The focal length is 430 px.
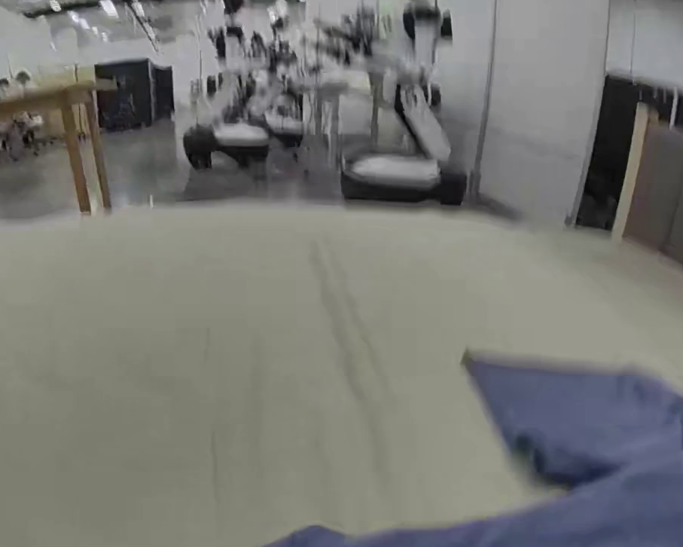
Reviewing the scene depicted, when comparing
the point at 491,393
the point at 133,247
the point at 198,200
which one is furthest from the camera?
the point at 198,200

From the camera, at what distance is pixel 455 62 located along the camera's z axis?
3.425 m

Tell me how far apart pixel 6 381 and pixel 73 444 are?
110 mm

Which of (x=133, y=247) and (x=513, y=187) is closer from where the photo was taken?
(x=133, y=247)

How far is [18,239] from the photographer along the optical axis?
23.00 inches

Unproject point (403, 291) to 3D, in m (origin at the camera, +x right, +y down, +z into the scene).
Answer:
(0.072, 0.019, 0.501)

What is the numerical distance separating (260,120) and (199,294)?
14.401 ft

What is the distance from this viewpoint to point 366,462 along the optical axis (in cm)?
24.9

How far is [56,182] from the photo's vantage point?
3474 mm

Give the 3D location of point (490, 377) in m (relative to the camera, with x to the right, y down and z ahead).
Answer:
(0.134, 0.085, 0.361)

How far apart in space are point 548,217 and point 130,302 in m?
2.886

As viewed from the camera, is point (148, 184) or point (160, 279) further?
point (148, 184)

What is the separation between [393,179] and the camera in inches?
91.99

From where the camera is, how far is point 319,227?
0.704 m

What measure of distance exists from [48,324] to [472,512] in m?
0.401

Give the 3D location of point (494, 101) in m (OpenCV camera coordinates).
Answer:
(1.187, -1.337, 3.072)

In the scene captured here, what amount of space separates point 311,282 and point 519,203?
9.435 feet

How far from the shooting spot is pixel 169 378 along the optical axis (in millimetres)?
298

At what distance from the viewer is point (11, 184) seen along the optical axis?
3607 mm

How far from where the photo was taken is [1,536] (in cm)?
14.5

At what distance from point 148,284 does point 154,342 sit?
5.03 inches

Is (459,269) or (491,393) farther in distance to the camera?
(459,269)

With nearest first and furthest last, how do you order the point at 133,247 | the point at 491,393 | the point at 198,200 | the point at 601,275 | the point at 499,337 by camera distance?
the point at 491,393 → the point at 499,337 → the point at 133,247 → the point at 601,275 → the point at 198,200
